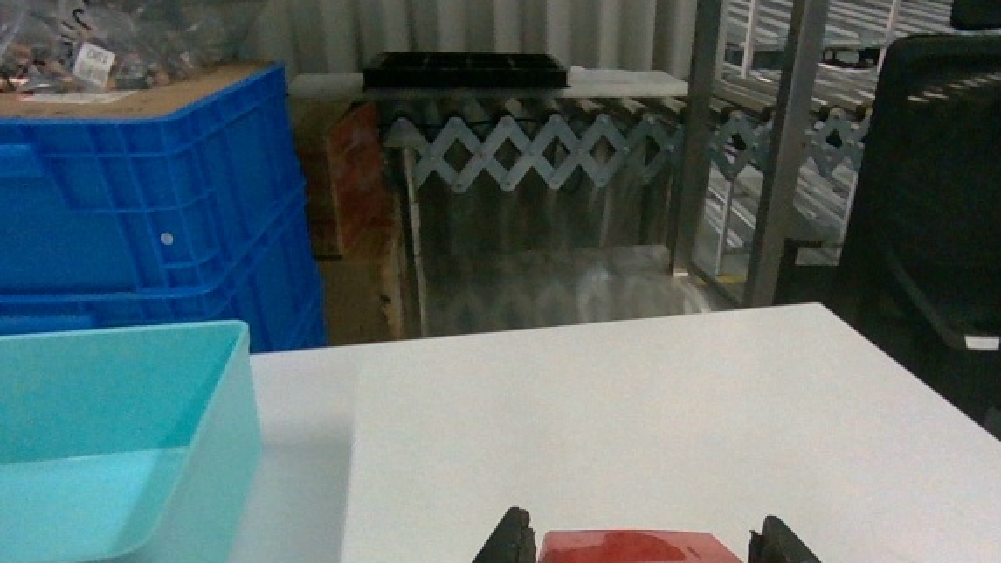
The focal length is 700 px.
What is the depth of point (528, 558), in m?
0.096
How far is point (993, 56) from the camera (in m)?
0.951
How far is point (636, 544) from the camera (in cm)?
9.8
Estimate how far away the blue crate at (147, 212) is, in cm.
63.9
